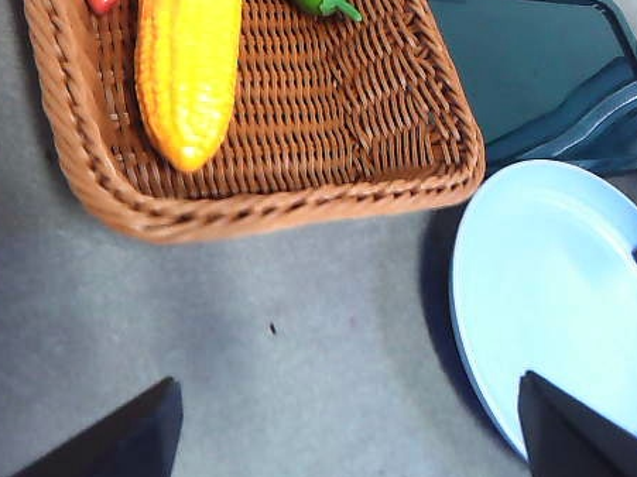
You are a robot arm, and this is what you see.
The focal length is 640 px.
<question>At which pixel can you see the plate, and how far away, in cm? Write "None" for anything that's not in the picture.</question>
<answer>x=568, y=308, 39.3 cm</answer>
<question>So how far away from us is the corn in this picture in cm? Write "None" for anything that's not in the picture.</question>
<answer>28.0 cm</answer>
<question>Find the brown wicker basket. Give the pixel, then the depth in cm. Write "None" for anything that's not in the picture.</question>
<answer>x=315, y=201, 26.4 cm</answer>
